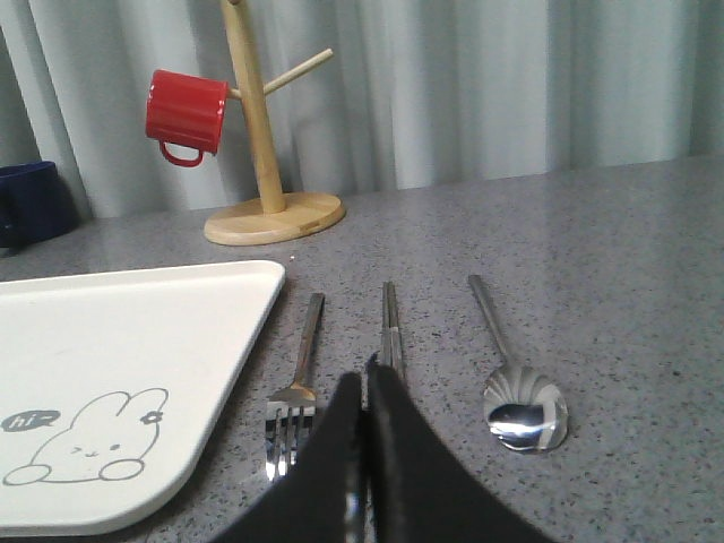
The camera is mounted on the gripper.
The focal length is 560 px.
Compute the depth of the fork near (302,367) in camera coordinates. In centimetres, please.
31.7 centimetres
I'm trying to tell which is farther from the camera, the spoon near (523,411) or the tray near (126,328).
the tray
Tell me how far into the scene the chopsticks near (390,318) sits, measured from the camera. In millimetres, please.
362 millimetres
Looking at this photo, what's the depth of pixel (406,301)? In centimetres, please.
38.5 centimetres
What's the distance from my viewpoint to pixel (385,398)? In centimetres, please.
9.8 centimetres
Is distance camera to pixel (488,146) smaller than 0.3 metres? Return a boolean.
false
